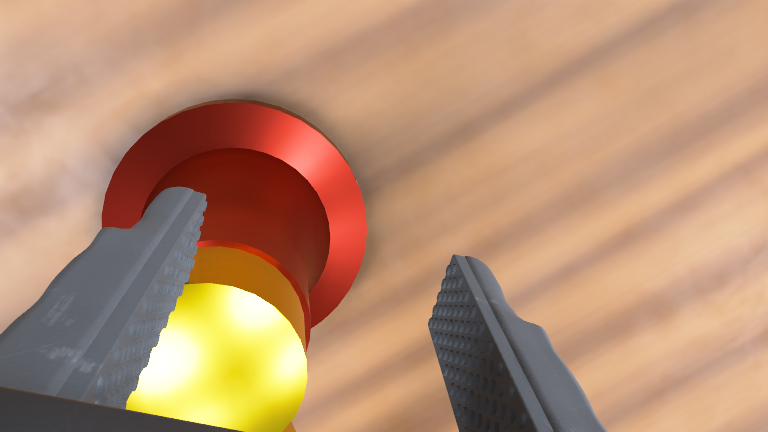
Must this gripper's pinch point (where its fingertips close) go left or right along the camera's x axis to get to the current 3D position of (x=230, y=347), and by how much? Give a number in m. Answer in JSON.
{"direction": "left", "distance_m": 0.023}

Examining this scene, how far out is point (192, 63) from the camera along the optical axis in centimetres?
29.8

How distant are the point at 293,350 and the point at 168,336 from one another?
0.03 m

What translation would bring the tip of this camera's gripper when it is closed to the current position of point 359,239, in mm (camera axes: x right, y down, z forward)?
(5, -2, 131)

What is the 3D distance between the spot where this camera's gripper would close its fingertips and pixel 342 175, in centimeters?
12.4

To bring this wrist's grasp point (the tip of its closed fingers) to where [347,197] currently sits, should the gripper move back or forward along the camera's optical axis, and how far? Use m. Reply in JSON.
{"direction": "forward", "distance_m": 0.122}

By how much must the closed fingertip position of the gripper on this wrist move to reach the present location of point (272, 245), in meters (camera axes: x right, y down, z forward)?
(-0.020, -0.003, 0.035)

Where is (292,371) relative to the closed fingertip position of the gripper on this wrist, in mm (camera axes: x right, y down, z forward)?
(-8, 30, 1)

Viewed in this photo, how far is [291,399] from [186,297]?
42mm

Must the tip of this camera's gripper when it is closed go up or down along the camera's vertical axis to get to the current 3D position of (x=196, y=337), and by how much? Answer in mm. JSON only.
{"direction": "down", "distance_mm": 19}

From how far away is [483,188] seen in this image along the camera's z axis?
0.34 meters

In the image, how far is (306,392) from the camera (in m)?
0.35

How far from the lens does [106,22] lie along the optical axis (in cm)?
28.9

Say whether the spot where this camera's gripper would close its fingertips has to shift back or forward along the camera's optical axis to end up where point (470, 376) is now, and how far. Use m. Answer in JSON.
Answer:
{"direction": "back", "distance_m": 0.038}

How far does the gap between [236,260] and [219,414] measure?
44mm

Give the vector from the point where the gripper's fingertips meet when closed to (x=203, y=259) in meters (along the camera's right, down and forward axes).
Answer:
(-0.036, 0.000, 0.010)

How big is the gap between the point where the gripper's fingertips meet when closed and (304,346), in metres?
0.03

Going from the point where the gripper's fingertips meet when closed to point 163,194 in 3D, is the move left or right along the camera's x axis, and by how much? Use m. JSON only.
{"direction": "left", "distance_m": 0.038}

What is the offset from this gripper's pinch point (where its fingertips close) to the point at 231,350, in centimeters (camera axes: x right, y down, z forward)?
(-2.3, 2.2, -0.9)

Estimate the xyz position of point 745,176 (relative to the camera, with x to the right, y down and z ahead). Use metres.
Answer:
(0.192, -0.021, 0.353)
